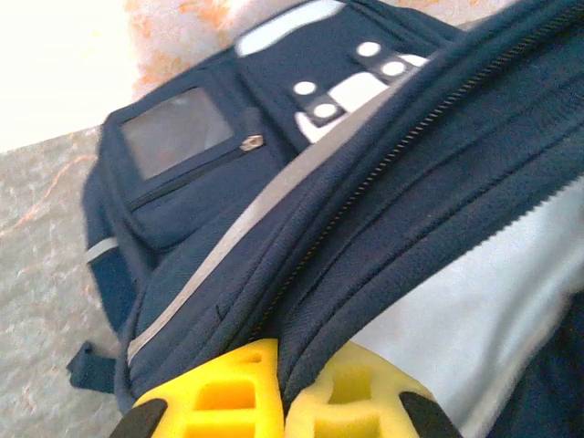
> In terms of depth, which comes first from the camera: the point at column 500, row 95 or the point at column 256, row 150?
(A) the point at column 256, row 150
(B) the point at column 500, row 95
(B) the point at column 500, row 95
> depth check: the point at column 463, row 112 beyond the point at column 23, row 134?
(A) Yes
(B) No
(B) No
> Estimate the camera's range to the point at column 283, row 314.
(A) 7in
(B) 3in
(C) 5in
(B) 3in
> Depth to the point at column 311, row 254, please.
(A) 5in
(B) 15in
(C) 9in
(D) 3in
(D) 3in
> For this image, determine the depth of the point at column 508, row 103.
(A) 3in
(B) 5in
(A) 3in
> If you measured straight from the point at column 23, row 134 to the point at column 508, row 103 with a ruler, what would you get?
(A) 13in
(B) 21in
(B) 21in
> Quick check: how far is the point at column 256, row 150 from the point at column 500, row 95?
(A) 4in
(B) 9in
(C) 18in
(B) 9in
